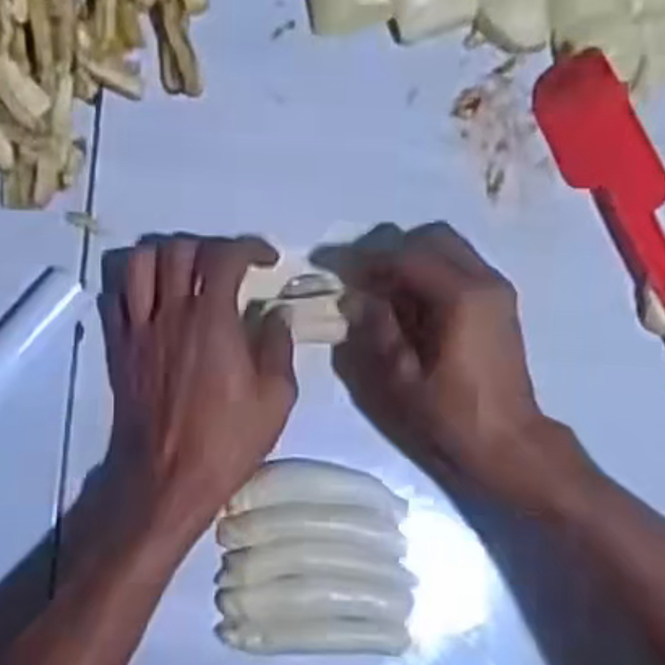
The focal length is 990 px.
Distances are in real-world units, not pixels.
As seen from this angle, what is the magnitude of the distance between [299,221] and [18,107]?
15.9cm

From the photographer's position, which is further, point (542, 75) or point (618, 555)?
point (542, 75)

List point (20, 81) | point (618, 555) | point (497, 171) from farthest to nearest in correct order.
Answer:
point (497, 171) > point (20, 81) > point (618, 555)

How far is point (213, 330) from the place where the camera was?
0.478 m

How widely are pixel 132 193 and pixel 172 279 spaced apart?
0.270ft

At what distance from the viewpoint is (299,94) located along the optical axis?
57.0cm

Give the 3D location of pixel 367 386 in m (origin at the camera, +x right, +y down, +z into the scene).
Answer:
(0.018, 0.030, 0.533)

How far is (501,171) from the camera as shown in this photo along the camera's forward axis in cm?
58.8

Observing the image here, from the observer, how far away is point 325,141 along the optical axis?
0.570 metres

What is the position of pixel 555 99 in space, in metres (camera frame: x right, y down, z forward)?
(0.127, -0.131, 0.591)

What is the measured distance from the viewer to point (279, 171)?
0.567m

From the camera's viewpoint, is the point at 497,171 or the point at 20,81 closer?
the point at 20,81

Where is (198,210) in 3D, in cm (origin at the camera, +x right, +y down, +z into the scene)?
(-7.5, -6.7, 56.0)

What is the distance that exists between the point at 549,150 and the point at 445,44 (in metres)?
0.084

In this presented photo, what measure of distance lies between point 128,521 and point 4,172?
0.198m

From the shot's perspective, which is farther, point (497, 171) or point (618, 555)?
point (497, 171)

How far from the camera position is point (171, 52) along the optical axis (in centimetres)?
55.3

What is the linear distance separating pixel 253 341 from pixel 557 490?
16.9cm

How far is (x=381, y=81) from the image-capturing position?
0.575 metres

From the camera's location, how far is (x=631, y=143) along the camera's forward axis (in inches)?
22.86

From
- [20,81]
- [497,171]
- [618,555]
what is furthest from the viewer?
[497,171]

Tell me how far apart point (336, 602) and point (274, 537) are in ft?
0.159

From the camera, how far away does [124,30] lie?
544mm
